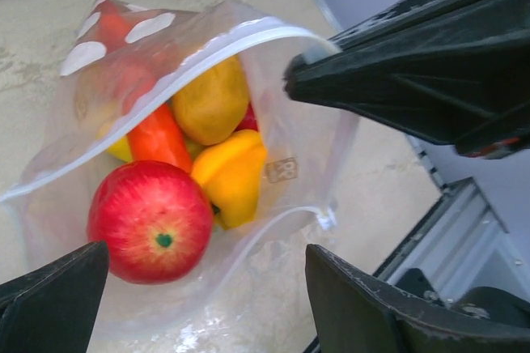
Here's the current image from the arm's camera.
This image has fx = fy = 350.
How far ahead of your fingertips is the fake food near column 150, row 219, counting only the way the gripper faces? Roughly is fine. Measured along the approach axis, the fingertips are short of the fake food near column 150, row 219 by 4 cm.
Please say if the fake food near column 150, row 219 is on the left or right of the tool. With respect to the fingers, the fake food near column 150, row 219 is located on the left.
